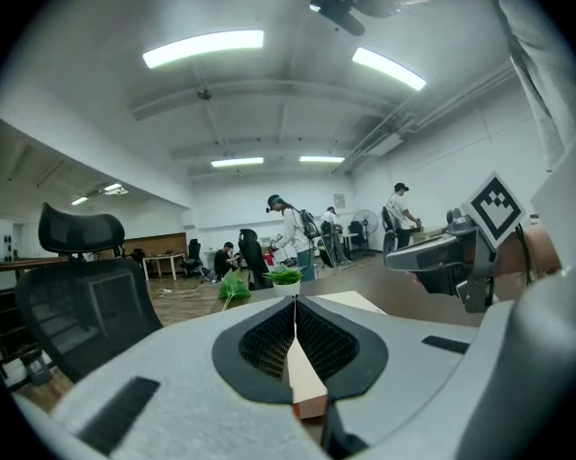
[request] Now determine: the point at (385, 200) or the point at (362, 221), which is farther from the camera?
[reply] the point at (362, 221)
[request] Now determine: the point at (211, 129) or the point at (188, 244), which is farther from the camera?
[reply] the point at (188, 244)
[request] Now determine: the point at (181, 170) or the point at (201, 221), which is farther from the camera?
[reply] the point at (201, 221)
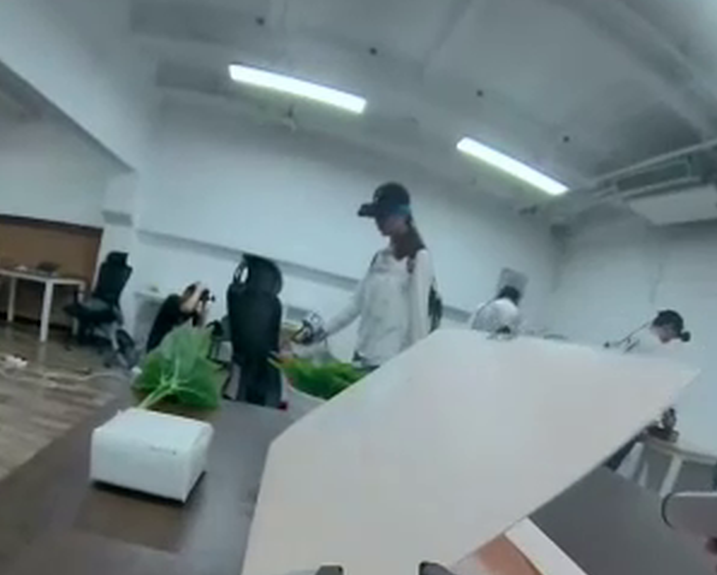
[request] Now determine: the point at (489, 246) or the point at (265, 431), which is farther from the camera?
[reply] the point at (489, 246)
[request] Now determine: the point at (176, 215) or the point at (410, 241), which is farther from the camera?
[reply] the point at (176, 215)
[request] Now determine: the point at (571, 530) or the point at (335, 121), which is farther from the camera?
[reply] the point at (335, 121)
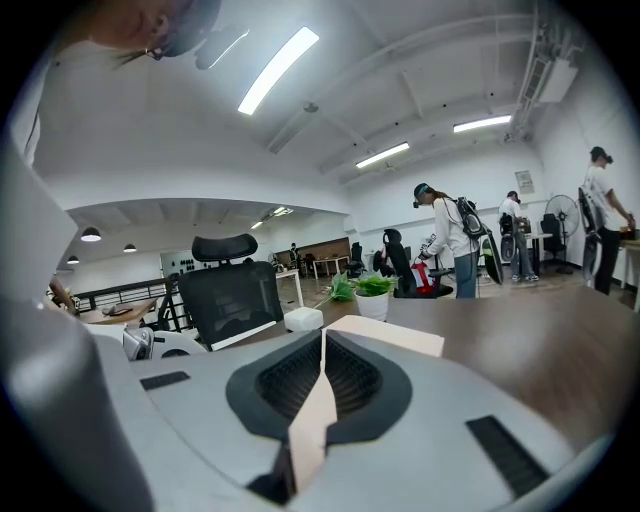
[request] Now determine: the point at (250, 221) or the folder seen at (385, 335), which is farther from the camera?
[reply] the point at (250, 221)
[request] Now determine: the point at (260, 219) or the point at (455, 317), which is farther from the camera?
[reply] the point at (260, 219)
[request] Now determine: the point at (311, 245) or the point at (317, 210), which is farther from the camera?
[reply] the point at (311, 245)
